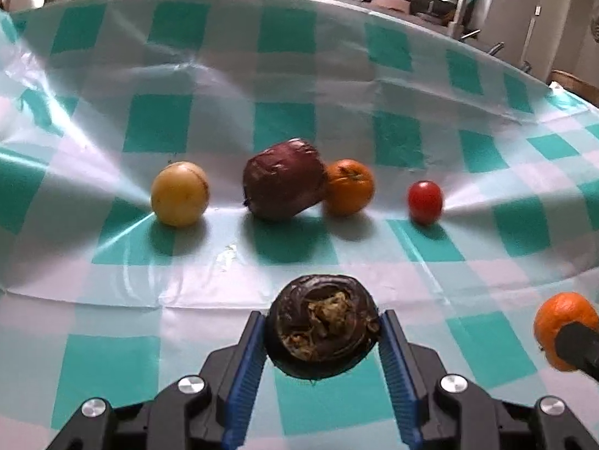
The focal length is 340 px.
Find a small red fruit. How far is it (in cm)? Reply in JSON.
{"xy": [425, 201], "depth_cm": 28.5}
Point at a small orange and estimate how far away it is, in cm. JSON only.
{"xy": [349, 186], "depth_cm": 25.8}
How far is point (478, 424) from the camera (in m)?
0.061
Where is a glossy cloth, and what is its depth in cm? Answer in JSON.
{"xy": [517, 217], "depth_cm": 29.4}
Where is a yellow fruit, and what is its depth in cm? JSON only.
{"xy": [179, 193], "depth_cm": 21.0}
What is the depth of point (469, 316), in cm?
21.4
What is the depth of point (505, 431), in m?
0.063
